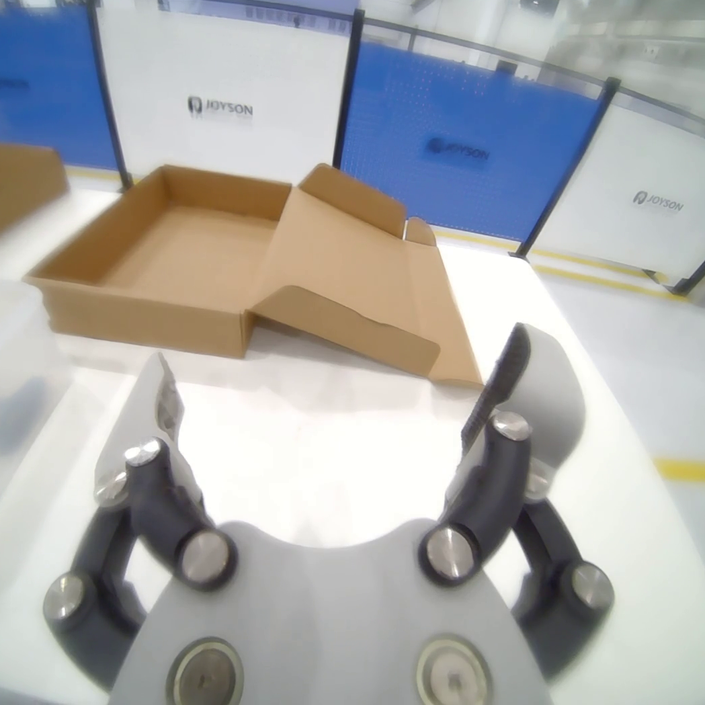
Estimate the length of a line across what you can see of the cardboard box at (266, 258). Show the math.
Actual size ≈ 48.9 cm
Edges: (77, 236), (447, 281)
Size in the image = sqrt((447 - 77)^2 + (281 - 236)^2) = 373 px
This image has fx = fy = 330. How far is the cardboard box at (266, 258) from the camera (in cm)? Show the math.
Depth = focal length * actual size / size in the image = 330 * 48.9 / 373 = 43.3 cm
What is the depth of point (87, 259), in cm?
37.1
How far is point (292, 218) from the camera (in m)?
0.441
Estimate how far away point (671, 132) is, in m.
1.840
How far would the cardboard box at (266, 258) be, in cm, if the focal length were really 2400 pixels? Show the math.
Depth = focal length * actual size / size in the image = 2400 * 48.9 / 373 = 314.6 cm
